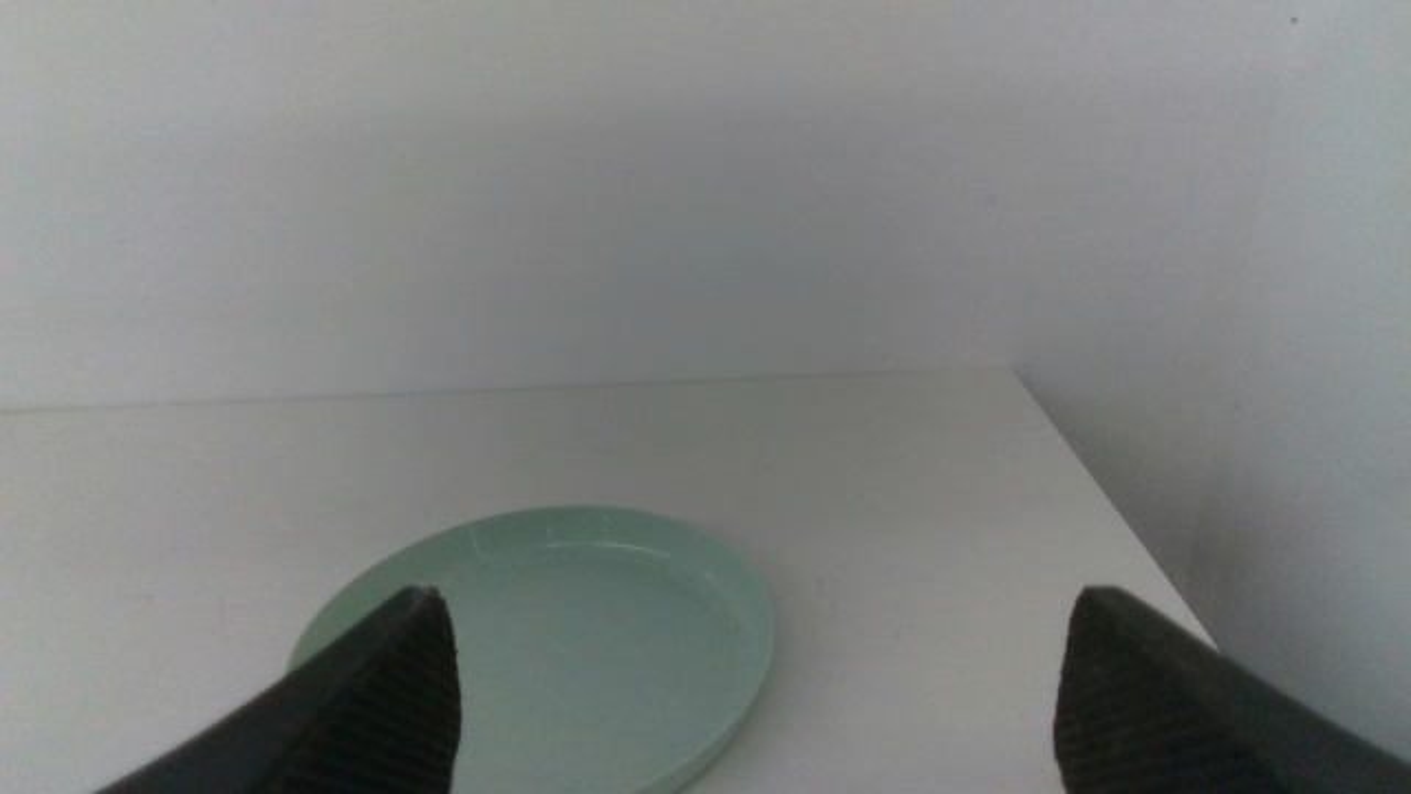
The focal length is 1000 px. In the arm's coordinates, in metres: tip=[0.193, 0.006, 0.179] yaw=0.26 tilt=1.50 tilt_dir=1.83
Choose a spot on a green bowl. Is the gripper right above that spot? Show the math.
Green bowl: at (561, 649)
Spot straight below the gripper: below the picture
Gap right in the picture ≈ -0.068 m
Gap up in the picture ≈ 0.236 m
Picture right, in the arm's axes = (cos(yaw), sin(yaw)) = (cos(0.26), sin(0.26)) = (0.966, 0.257)
Picture up, in the arm's axes = (-sin(yaw), cos(yaw)) = (-0.257, 0.966)
Move = gap right · picture right + gap up · picture up = -0.068 · (0.966, 0.257) + 0.236 · (-0.257, 0.966) = (-0.126, 0.210) m
New position = tip + move = (0.193, 0.006) + (-0.126, 0.210) = (0.067, 0.216) m
Length of the move = √((-0.126)² + 0.210²) = 0.245 m
Lined up (within 0.02 m)? 0.245 ≥ 0.02, so no
